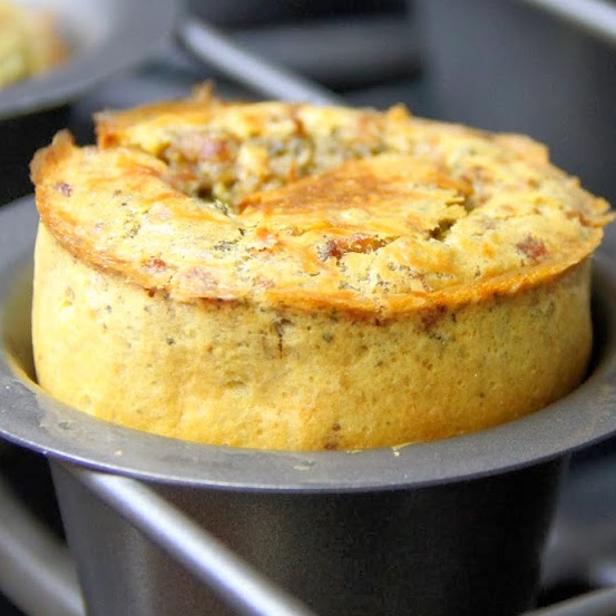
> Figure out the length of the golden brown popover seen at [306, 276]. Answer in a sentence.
The object referred to as the golden brown popover seen at [306, 276] is roughly 2.7 inches long.
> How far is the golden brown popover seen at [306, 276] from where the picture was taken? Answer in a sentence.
The camera is separated from the golden brown popover seen at [306, 276] by 12.8 inches.
